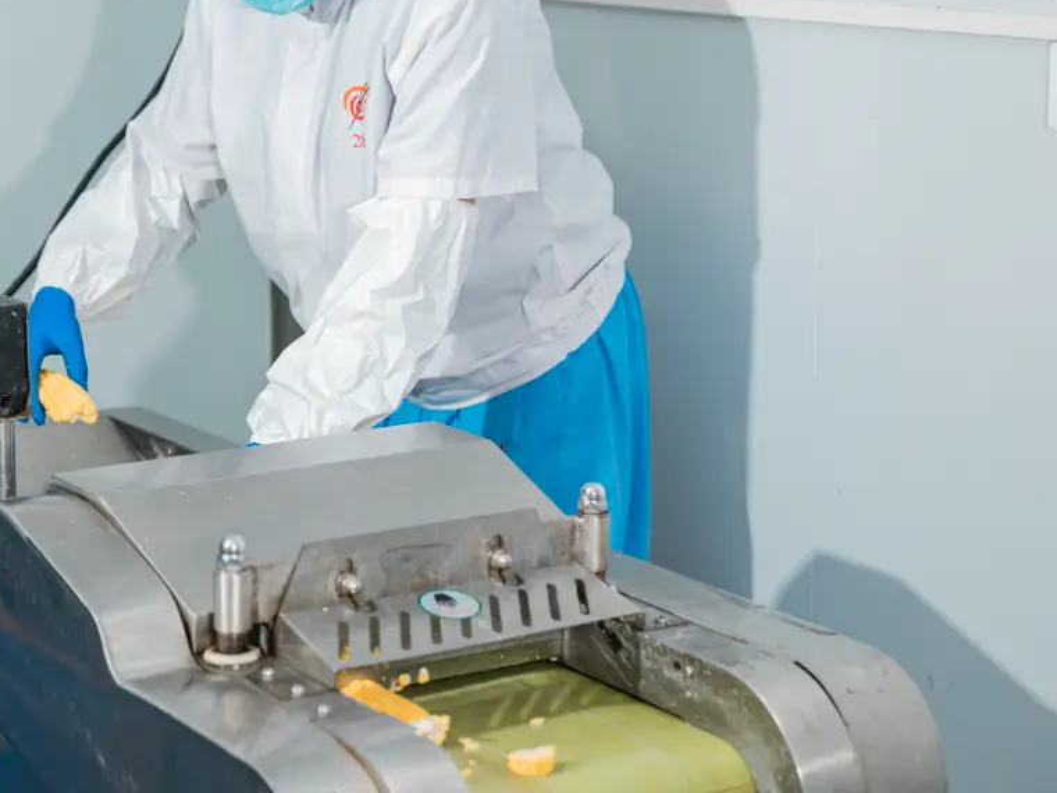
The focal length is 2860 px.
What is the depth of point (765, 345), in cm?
414.5
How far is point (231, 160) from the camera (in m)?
3.904
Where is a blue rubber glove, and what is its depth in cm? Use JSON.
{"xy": [53, 341], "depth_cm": 360.7}
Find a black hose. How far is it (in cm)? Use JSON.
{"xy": [35, 259], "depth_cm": 428.0}
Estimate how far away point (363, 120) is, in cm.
370.0
